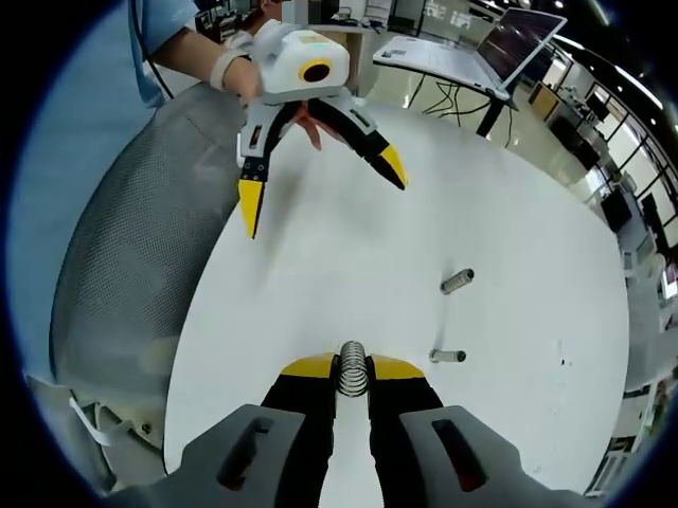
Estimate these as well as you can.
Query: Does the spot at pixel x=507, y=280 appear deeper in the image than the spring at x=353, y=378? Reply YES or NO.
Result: YES
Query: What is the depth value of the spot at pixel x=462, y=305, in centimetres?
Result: about 25.1 cm
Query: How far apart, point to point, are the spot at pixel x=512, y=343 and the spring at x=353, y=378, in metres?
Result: about 0.268 m
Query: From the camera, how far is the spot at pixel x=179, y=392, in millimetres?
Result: about 179 mm
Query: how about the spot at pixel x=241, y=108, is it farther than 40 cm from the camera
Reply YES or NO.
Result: NO
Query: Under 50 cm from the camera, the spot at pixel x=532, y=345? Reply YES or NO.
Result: YES
